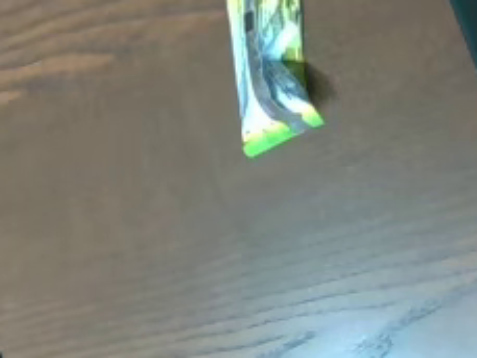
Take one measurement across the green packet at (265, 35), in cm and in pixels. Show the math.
Real span ≈ 3.6 cm
Edge pixels: (231, 39), (300, 32)
Apparent span = √((300 − 231)² + (39 − 32)²) = 69 px
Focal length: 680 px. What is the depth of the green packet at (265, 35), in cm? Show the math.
Depth = focal length × real span ÷ apparent span = 680 × 3.6 ÷ 69 = 35.5 cm
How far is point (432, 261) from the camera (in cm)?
35.8
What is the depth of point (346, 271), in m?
0.366
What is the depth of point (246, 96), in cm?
35.5
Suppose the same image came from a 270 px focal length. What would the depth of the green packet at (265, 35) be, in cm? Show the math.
Depth = focal length × real span ÷ apparent span = 270 × 3.6 ÷ 69 = 14.1 cm
